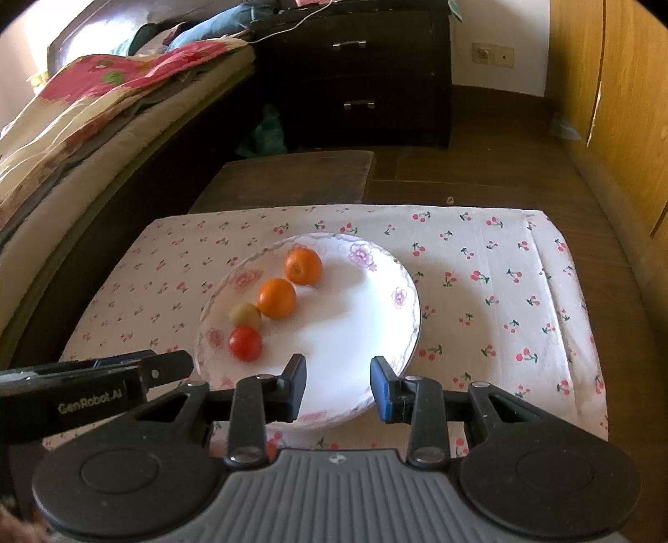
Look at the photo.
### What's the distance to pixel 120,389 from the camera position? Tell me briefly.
Maybe 113 millimeters.

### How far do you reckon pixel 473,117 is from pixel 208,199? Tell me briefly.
The distance is about 1100 millimeters.

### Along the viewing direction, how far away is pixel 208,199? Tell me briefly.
I'd estimate 458 millimeters.

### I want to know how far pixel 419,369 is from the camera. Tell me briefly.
231 millimeters, roughly.

